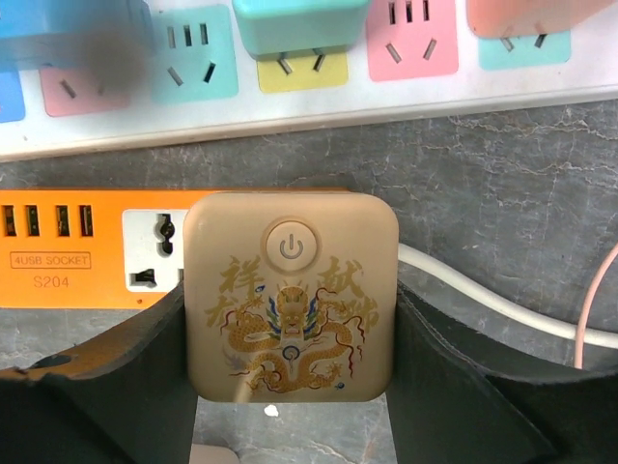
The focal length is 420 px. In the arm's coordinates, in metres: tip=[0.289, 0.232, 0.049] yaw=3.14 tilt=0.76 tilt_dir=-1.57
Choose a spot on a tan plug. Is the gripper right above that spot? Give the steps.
Tan plug: at (290, 291)
Going straight down, the gripper lands at: (293, 281)
Error right in the picture: about 0.000 m
Error up in the picture: about 0.008 m, ignoring height (the point only appears below the landing spot because of the viewpoint)
Picture right, in the arm's axes = (cos(yaw), sin(yaw)) = (cos(3.14), sin(3.14)) = (-1.000, 0.002)
Picture up, in the arm's axes = (-sin(yaw), cos(yaw)) = (-0.002, -1.000)
Move = error right * picture right + error up * picture up = 0.000 * (-1.000, 0.002) + 0.008 * (-0.002, -1.000) = (0.000, -0.008) m
New position = tip + move = (0.289, 0.232) + (0.000, -0.008) = (0.289, 0.224) m
Distance to move = sqrt(0.000^2 + (-0.008)^2) = 0.008 m
Lined up (within 0.02 m)? 0.008 < 0.02, so yes
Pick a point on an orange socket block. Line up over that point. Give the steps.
Orange socket block: at (48, 255)
Going straight down, the gripper lands at: (293, 281)
Error right in the picture: about -0.099 m
Error up in the picture: about 0.006 m
Picture right, in the arm's axes = (cos(yaw), sin(yaw)) = (cos(3.14), sin(3.14)) = (-1.000, 0.002)
Picture up, in the arm's axes = (-sin(yaw), cos(yaw)) = (-0.002, -1.000)
Move = error right * picture right + error up * picture up = -0.099 * (-1.000, 0.002) + 0.006 * (-0.002, -1.000) = (0.099, -0.006) m
New position = tip + move = (0.289, 0.232) + (0.099, -0.006) = (0.388, 0.226) m
Distance to move = sqrt(0.099^2 + (-0.006)^2) = 0.099 m
Lined up to begin with (within 0.02 m)? 0.099 >= 0.02, so no
